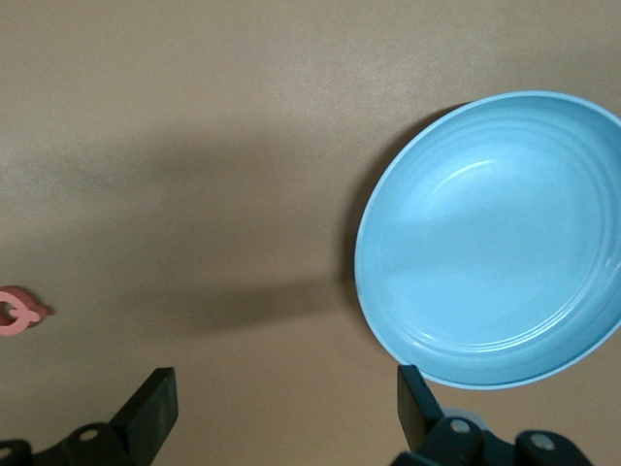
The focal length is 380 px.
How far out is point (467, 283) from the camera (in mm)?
264

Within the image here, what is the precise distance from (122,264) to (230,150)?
10.6cm

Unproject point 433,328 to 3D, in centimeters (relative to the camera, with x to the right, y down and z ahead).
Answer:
(8.7, 6.8, 27.1)

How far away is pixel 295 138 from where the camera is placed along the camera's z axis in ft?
0.774

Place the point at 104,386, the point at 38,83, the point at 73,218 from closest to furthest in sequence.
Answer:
the point at 38,83, the point at 73,218, the point at 104,386

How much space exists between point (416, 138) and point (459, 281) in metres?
0.110

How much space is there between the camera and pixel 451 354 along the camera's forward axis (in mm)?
273

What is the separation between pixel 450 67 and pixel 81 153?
234 mm

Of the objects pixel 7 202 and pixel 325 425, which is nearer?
pixel 7 202

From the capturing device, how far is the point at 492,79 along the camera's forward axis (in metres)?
0.232

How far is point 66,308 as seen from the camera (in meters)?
0.258

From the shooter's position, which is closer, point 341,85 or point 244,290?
point 341,85

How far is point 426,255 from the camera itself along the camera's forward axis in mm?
257

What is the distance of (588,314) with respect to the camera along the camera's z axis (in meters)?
0.264

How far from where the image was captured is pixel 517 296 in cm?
26.8

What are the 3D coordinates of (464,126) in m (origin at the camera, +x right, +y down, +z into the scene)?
(0.093, -0.066, 0.229)

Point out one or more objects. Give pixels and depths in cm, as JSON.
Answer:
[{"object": "blue plate", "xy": [500, 239], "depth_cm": 25.6}]

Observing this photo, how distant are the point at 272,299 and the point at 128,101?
0.510 ft
